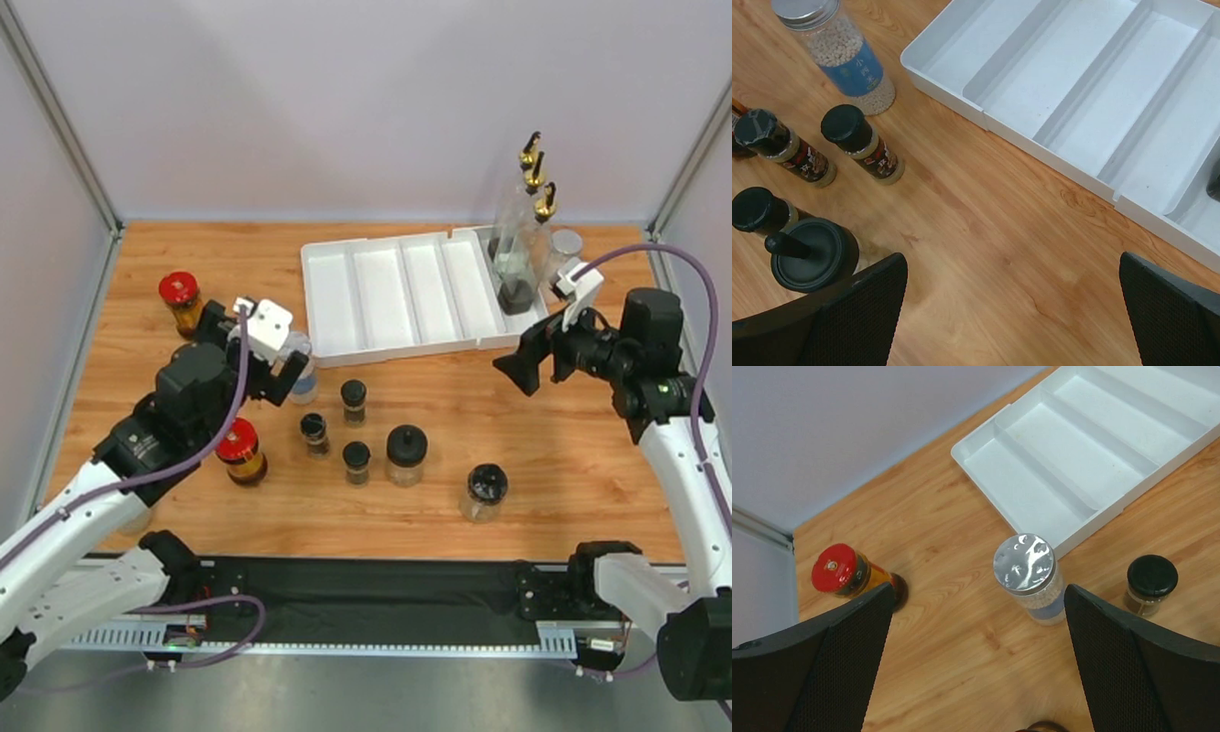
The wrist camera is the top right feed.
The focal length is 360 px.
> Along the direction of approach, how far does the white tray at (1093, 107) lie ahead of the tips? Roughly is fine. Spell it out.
twenty-nine centimetres
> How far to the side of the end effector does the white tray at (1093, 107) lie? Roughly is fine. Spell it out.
right: nine centimetres
